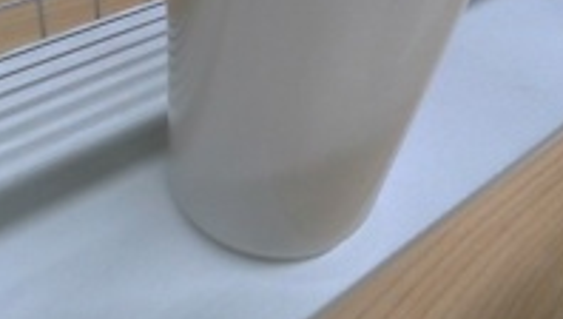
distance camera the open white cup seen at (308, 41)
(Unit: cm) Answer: 12.4
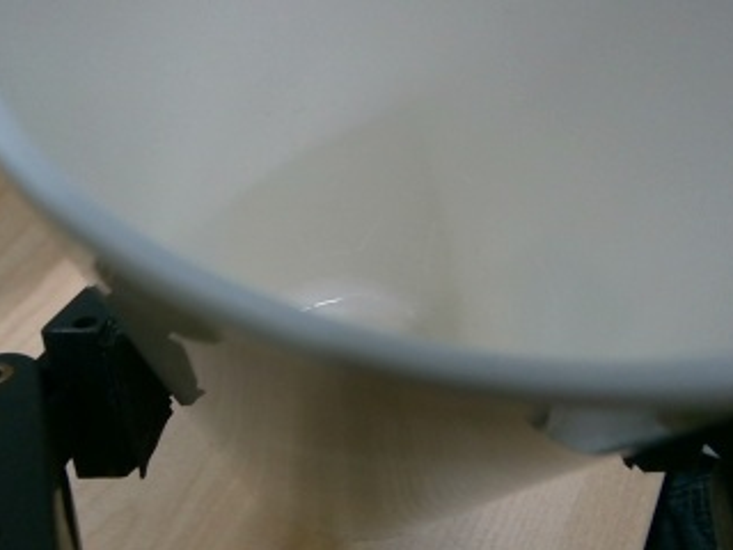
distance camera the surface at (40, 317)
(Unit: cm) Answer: 16.1
